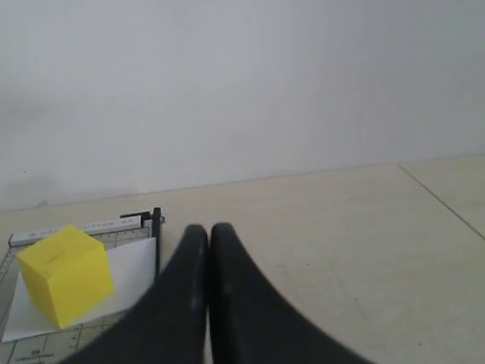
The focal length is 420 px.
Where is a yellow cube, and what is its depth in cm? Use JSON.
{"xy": [65, 269], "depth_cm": 38.0}
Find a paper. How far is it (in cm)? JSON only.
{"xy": [131, 261], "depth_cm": 47.2}
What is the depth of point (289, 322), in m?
0.071
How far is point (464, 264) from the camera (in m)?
0.467
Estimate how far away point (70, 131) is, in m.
0.635
